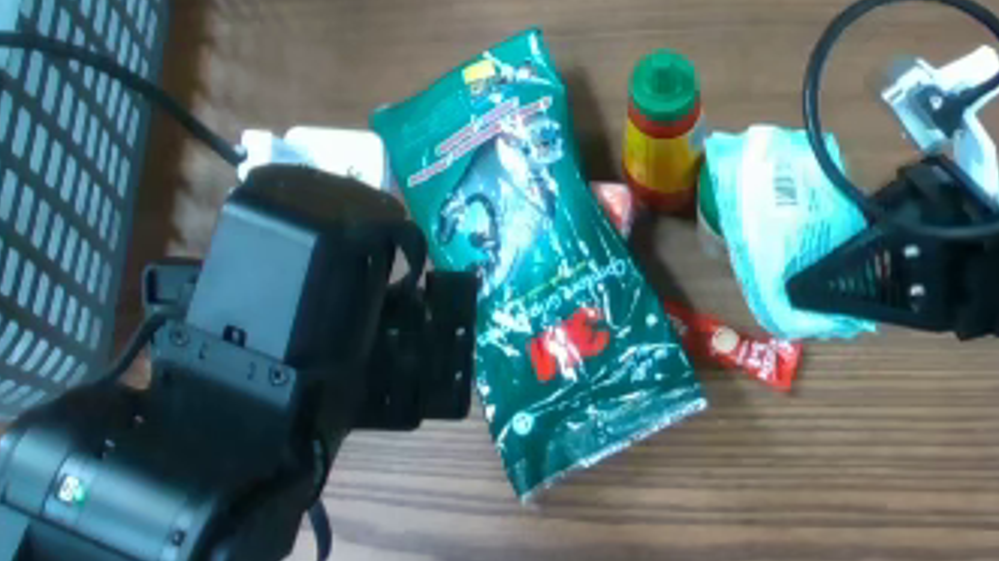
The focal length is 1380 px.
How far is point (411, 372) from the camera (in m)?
0.600
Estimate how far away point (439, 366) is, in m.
0.622
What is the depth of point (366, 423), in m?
0.605
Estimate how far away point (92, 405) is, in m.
0.438
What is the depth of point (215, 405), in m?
0.469
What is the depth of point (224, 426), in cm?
47.0
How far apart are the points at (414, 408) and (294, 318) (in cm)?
15.1
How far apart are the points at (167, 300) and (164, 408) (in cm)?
14.1
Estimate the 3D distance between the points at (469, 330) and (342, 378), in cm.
8.6
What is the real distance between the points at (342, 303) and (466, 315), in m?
0.142
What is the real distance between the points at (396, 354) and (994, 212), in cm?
27.7
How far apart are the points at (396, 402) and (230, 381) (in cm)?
14.1
